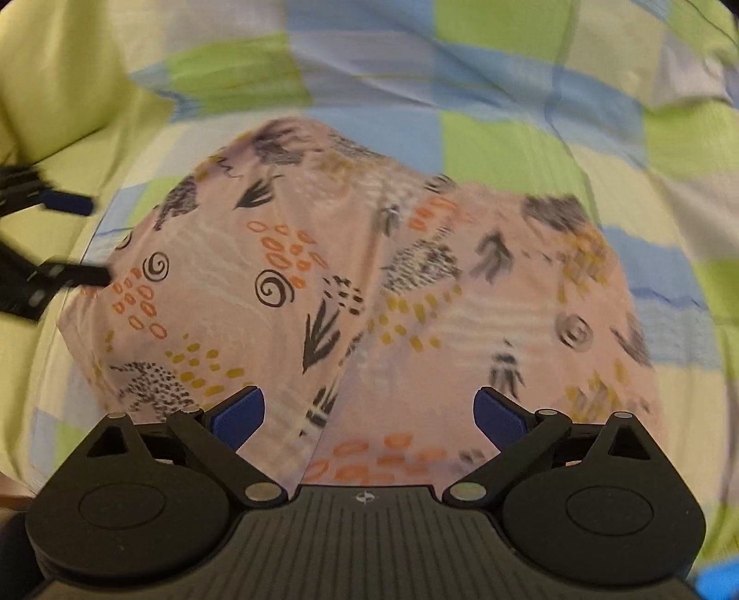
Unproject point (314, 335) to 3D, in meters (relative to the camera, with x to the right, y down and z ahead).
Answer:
(-0.038, 0.015, 0.238)

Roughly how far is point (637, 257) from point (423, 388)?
26.5 centimetres

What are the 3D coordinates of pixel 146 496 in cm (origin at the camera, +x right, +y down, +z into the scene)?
(-4.1, 3.4, 4.7)

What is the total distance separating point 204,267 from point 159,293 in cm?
4.8

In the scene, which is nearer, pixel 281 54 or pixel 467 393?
pixel 467 393

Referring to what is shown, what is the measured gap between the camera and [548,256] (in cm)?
25.6

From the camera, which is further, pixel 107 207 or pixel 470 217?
pixel 107 207

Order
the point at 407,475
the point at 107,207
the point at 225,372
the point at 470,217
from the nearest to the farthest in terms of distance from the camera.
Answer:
1. the point at 407,475
2. the point at 225,372
3. the point at 470,217
4. the point at 107,207

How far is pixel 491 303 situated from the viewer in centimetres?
24.4

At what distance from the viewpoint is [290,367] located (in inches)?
9.03

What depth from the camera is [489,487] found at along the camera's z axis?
0.057 meters

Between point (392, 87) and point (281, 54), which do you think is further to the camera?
point (392, 87)

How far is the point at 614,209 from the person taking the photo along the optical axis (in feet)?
0.977

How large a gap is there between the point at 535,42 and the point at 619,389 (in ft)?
1.267

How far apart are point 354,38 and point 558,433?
0.405 m

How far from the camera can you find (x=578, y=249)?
10.19 inches

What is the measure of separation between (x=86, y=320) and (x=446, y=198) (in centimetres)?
36.4

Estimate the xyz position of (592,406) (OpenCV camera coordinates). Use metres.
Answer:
(0.166, 0.069, 0.210)

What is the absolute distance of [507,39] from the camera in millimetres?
280

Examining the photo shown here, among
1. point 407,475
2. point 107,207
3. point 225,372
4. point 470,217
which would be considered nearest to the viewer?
point 407,475

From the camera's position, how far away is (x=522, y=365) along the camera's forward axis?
0.746 ft

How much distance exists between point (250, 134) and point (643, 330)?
0.430 meters

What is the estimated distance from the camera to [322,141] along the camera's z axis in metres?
0.312
